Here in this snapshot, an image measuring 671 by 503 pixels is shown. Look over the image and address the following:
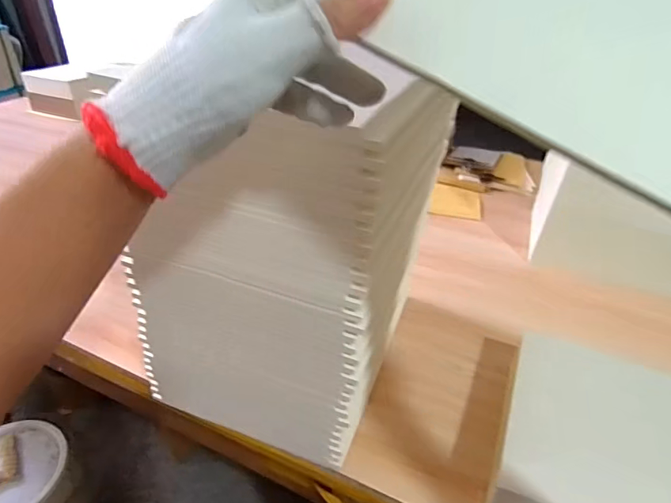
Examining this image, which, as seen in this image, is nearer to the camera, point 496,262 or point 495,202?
point 496,262

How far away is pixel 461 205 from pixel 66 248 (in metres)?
1.044

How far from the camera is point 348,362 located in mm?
434

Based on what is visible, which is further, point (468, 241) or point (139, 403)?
point (468, 241)

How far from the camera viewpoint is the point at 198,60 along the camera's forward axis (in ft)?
0.576

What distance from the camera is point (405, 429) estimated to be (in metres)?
0.612

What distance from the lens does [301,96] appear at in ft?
0.843

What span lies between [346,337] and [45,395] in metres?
1.527

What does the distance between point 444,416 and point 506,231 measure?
0.568m

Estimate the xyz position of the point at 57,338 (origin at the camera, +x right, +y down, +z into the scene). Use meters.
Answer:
(-0.146, 0.046, 0.226)

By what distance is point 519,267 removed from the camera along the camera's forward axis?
95.1 cm

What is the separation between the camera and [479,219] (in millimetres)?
1099

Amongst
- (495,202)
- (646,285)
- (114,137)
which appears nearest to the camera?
(114,137)

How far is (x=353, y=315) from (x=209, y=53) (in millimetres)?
268

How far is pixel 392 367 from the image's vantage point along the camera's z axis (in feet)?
2.298

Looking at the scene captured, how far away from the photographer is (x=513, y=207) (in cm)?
112.1

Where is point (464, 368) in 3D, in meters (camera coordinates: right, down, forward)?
(0.196, 0.179, 0.690)

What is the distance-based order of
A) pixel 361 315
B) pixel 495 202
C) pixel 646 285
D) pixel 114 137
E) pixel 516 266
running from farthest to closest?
pixel 495 202 > pixel 516 266 > pixel 646 285 > pixel 361 315 > pixel 114 137

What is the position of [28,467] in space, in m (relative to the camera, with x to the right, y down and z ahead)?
(-0.624, 0.438, 0.870)

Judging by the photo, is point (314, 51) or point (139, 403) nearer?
point (314, 51)

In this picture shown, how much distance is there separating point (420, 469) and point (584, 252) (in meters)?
0.529

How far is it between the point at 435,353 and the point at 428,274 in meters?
0.329

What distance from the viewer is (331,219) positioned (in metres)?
0.367
